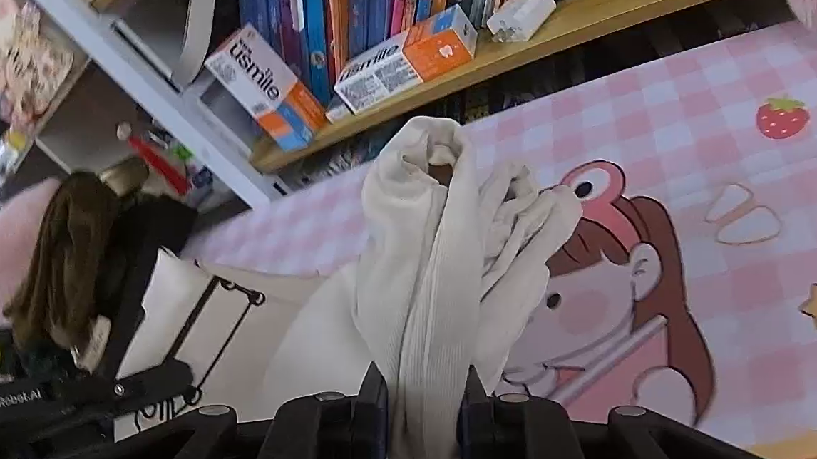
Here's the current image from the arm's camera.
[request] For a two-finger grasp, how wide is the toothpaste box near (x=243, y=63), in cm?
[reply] 6 cm
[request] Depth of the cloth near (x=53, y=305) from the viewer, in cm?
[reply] 59 cm
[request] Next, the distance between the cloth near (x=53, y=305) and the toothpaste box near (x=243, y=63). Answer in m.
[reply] 0.42 m
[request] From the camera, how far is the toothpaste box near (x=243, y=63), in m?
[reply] 0.50 m
